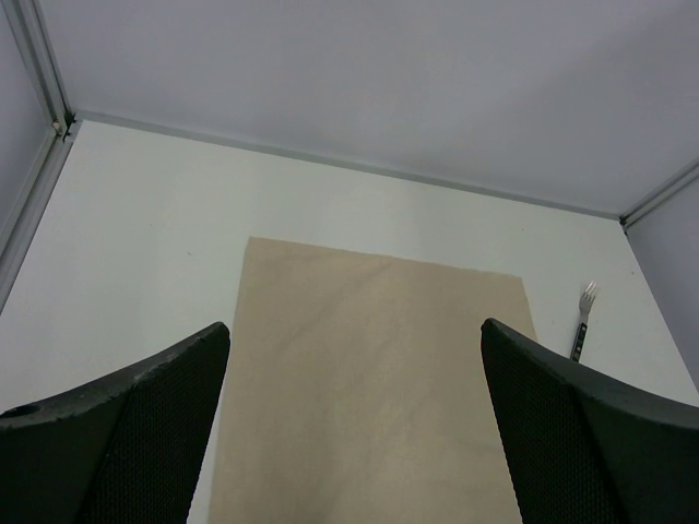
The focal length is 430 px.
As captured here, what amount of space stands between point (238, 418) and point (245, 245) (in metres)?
0.26

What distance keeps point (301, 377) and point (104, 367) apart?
0.24 metres

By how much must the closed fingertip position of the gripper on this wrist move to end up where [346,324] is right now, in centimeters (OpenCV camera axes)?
(-1.1, 6.8, 48.8)

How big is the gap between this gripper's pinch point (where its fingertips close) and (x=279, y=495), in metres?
0.43

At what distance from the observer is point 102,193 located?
63.1 centimetres

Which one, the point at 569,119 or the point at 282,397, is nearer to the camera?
the point at 282,397

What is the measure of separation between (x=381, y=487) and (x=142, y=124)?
68.0cm

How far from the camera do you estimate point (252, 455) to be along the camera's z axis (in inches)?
20.01

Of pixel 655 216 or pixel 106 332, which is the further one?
pixel 655 216

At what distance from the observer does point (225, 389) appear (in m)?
0.54

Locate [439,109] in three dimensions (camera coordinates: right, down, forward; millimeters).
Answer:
(146, -272, 744)

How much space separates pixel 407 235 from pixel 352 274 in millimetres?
144

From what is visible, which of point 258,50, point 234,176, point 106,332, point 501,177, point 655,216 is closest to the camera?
point 106,332

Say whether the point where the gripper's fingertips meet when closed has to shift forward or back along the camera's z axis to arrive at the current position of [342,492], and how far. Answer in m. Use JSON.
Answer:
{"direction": "forward", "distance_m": 0.368}

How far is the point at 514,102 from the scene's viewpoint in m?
0.74

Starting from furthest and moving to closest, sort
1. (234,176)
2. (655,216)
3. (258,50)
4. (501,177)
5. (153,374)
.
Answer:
(655,216) → (501,177) → (234,176) → (258,50) → (153,374)

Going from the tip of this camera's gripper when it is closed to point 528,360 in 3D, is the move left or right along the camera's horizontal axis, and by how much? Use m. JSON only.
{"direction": "right", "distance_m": 0.044}

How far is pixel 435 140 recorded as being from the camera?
80.3cm

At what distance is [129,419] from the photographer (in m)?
0.08

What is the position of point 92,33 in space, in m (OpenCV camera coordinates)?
(-0.374, -0.331, 0.603)

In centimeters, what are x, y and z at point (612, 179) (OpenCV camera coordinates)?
(55.4, -18.7, 91.9)

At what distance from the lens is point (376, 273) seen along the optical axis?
701 millimetres

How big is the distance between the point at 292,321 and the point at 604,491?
0.56 meters

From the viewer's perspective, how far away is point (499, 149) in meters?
0.83

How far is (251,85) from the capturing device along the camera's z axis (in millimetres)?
687

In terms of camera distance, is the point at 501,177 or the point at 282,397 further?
the point at 501,177

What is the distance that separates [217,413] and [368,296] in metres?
0.28
